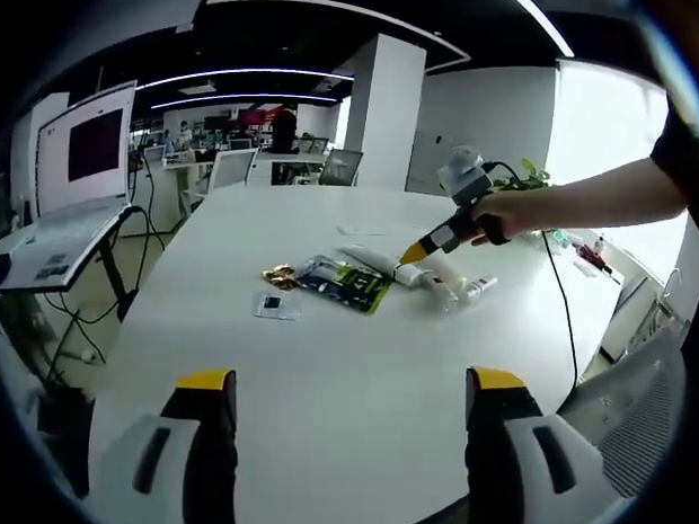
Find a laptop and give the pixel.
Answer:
(68,207)

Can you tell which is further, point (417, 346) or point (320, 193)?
point (320, 193)

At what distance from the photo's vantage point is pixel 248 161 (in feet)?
5.390

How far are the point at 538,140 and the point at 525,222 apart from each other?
8.746ft

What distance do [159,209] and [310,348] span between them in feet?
8.593

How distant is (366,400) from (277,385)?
0.095m

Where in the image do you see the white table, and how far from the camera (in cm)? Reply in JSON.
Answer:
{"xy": [327, 366], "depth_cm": 25.3}

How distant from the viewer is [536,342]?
0.997ft

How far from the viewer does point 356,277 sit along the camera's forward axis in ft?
1.385

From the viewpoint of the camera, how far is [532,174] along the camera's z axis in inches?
32.76

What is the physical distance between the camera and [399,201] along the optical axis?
102.5 cm

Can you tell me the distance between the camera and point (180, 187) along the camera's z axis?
2030 mm

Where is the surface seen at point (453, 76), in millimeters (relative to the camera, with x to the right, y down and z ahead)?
(1641, -2977, 2651)

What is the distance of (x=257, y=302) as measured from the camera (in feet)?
1.099

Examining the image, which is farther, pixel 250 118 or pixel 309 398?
pixel 250 118

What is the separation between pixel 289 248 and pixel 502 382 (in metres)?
0.470

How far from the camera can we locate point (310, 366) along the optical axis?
25.0cm

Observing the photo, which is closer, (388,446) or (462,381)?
(388,446)

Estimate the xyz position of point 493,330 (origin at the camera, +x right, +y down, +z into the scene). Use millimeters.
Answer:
(237, 113, 330)
